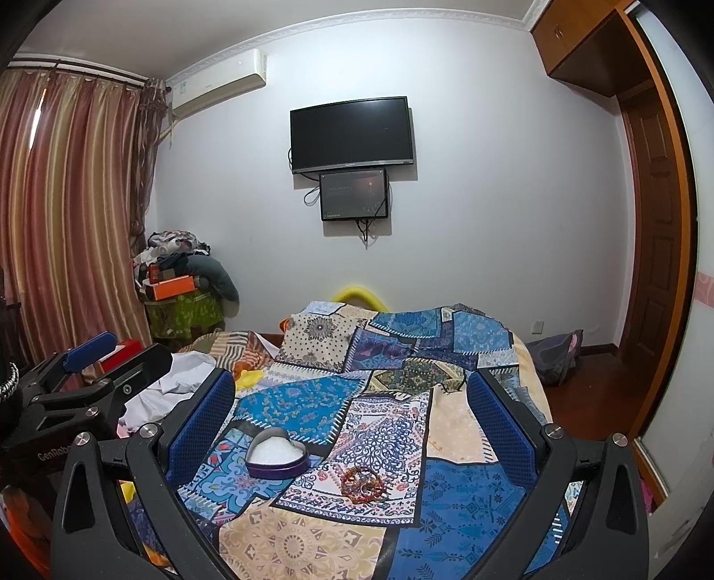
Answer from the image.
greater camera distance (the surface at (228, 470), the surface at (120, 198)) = surface at (120, 198)
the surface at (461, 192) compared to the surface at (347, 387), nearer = surface at (347, 387)
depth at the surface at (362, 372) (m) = 0.7
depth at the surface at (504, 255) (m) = 1.5
